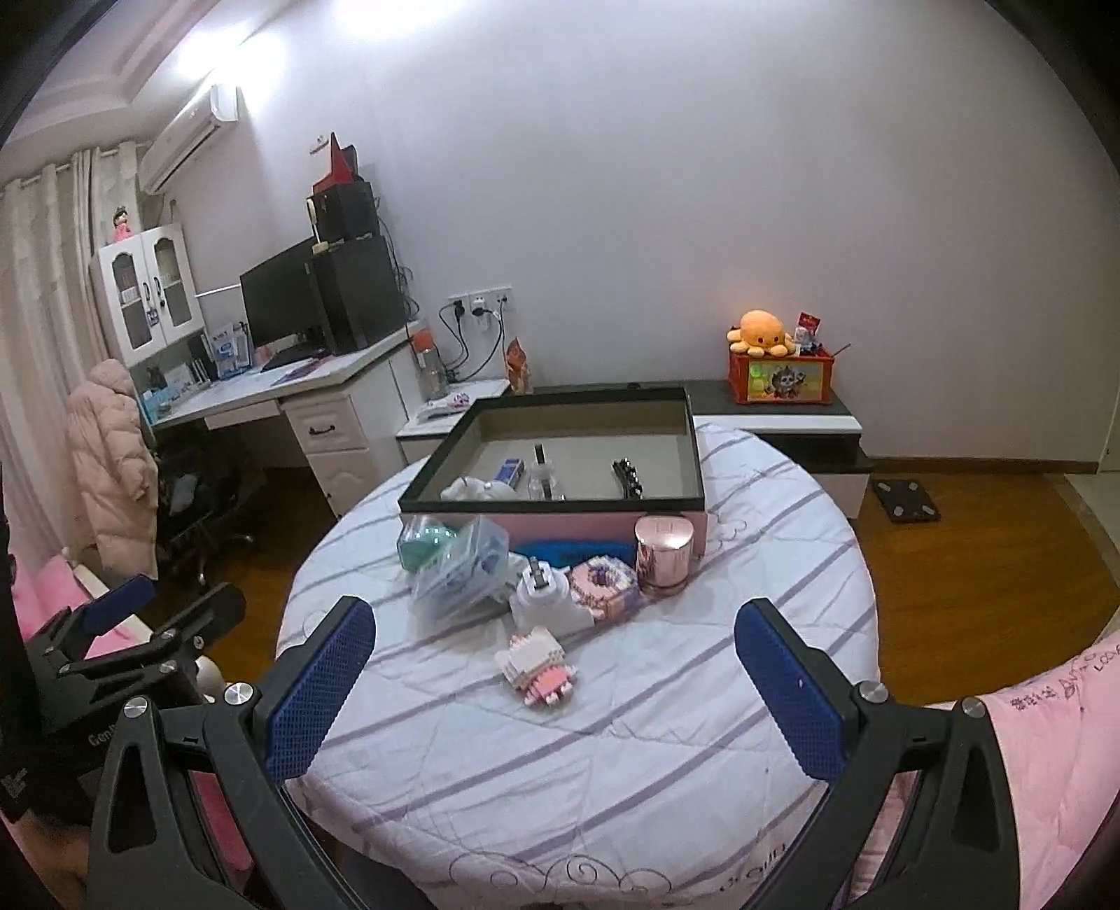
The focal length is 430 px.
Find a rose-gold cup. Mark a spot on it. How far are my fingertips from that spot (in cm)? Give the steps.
Where the fingertips would meet: at (555, 599), depth ≈ 12.9 cm
Rose-gold cup: at (666, 554), depth ≈ 30.3 cm
Forward = object depth - fingertip depth = 30.3 - 12.9 = 17.4 cm
Right of the fingertips ≈ 8.2 cm
Down from the fingertips ≈ 1.7 cm
Total distance = √(forward² + right² + down²) = √(17.4² + 8.2² + 1.7²) = 19.3 cm
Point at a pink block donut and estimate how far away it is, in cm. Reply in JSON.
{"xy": [603, 585], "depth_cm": 32.6}
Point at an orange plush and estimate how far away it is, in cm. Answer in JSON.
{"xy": [760, 333], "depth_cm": 112.0}
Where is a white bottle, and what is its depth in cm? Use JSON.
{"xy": [543, 596], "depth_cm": 28.7}
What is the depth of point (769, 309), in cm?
124.7
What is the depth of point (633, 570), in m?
0.33
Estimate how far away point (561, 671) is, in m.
0.27
